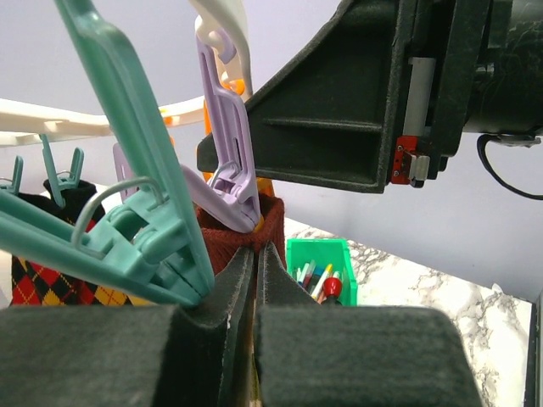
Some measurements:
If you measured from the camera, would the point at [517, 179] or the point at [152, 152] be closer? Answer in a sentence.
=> Comparing the point at [517, 179] with the point at [152, 152], the nearer to the camera is the point at [152, 152].
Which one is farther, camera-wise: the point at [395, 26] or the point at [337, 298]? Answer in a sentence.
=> Out of the point at [395, 26] and the point at [337, 298], the one further from the camera is the point at [337, 298].
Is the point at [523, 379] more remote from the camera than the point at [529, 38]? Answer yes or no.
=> Yes.
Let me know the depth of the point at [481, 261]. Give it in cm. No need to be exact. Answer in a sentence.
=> Relative to the camera, the point at [481, 261] sits at a depth of 69 centimeters.
